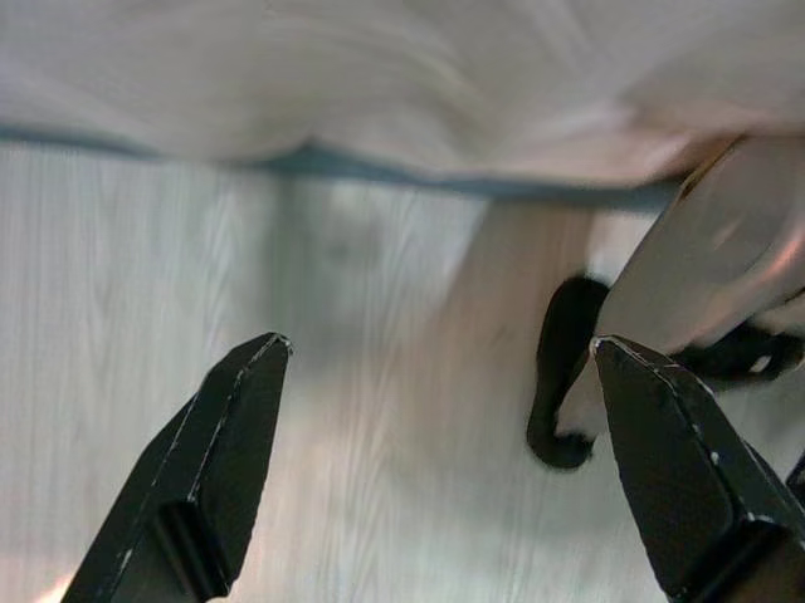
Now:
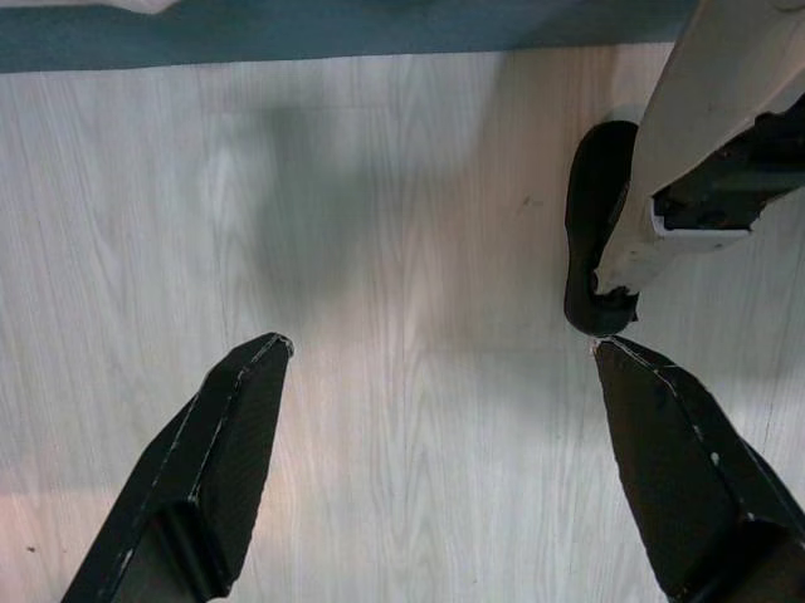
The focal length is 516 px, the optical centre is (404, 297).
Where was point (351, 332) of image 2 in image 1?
[320, 431]
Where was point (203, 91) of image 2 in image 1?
[219, 190]
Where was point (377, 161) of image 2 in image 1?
[370, 277]
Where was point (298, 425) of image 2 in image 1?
hidden
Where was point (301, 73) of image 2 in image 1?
[312, 190]
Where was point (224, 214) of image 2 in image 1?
[218, 302]
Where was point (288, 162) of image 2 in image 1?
[287, 265]
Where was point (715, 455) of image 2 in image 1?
on the gripper
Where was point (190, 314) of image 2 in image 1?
[167, 392]
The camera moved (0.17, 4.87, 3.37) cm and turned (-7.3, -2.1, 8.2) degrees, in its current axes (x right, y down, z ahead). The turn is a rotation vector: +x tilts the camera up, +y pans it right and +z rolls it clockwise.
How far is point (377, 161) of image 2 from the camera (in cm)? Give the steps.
Same point in image 1: (370, 277)
Lens distortion: small
Without the rotation = (370, 277) rotated by (7.3, 2.1, -8.2) degrees = (381, 215)
Shift in y = 215 - 161 = 54 px
Pixels from centre = 215 - 297 = -82 px
Depth = (focal length * move down - pixels from centre * move ahead) / shift = (516 * 4.87 - (-82) * 3.37) / 54 = (2512.92 - (-276.34)) / 54 = 2789.26 / 54 = 51.7 cm
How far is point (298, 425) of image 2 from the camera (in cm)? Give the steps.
Same point in image 1: hidden, so can't triangulate
Depth ≈ 60.1 cm
